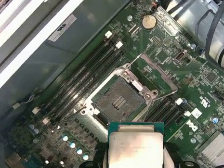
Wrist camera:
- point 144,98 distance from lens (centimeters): 27.7
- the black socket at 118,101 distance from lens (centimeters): 28.2
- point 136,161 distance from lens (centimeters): 15.1
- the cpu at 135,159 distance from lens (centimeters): 15.1
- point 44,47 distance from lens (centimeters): 17.2
